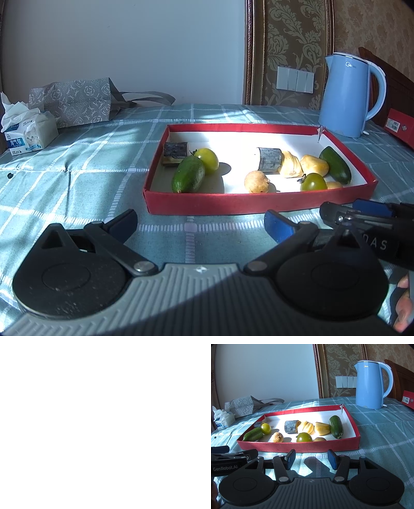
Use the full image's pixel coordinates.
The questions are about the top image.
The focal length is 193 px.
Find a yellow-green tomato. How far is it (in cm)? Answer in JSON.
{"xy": [207, 160], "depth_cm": 24.2}
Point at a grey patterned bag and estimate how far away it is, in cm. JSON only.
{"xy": [69, 102], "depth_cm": 41.6}
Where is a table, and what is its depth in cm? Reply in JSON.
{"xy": [77, 165], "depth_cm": 27.9}
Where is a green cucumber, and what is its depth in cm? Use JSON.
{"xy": [188, 174], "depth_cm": 19.4}
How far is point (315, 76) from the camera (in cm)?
63.0
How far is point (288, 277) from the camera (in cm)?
5.2
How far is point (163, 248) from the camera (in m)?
0.163
